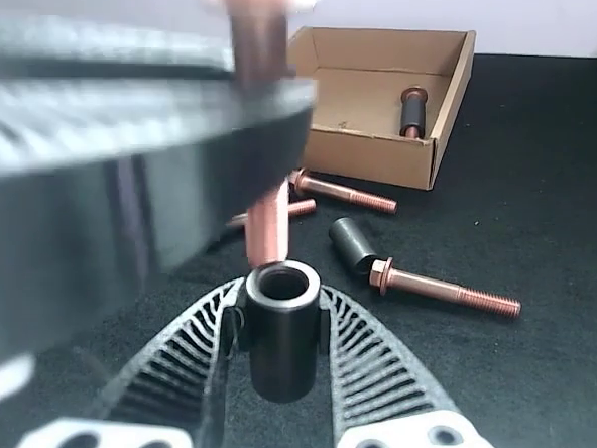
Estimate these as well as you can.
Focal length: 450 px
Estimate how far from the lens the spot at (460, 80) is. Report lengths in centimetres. About 31.2 cm.
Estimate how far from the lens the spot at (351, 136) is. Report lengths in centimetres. About 29.0 cm.
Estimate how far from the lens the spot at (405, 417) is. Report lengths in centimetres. About 8.3 cm.
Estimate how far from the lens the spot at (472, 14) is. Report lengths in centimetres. About 39.5 cm.
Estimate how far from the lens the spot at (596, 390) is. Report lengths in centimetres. About 19.5 cm.
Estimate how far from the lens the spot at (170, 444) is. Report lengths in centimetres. About 7.4 cm.
